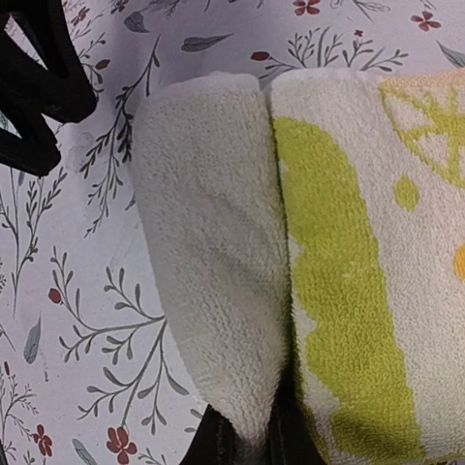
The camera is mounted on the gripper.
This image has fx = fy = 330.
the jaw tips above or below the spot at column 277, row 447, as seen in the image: above
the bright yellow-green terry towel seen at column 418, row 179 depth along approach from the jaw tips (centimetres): 2.1
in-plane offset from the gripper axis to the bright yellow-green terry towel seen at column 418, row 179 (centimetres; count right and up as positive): (4.8, 6.4)
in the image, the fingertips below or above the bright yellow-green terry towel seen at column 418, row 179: below
